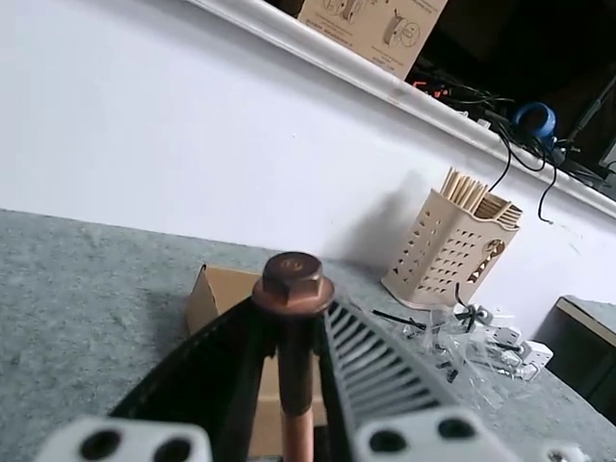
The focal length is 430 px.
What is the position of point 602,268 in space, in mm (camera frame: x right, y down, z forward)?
(821, 100, 1218)

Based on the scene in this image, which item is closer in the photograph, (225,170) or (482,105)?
(225,170)

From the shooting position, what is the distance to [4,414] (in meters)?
0.230

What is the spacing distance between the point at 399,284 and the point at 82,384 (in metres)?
0.471

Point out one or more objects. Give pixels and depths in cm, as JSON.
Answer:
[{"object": "bolt", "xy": [295, 281], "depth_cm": 10.5}]

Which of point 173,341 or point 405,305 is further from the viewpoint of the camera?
point 405,305

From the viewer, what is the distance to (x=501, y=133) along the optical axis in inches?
30.63

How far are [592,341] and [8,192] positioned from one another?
1443 mm

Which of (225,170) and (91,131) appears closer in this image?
(91,131)

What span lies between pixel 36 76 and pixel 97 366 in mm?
253

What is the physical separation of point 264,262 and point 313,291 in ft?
1.448

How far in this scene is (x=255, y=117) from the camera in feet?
1.603

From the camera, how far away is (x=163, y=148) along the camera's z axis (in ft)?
1.487

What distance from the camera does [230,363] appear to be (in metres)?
0.096

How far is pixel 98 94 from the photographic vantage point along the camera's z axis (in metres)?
0.400

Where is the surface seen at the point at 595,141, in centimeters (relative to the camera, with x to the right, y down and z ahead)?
(71.4, -22.7, 108.3)

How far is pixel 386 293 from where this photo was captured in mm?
629

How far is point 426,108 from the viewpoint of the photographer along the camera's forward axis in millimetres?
605
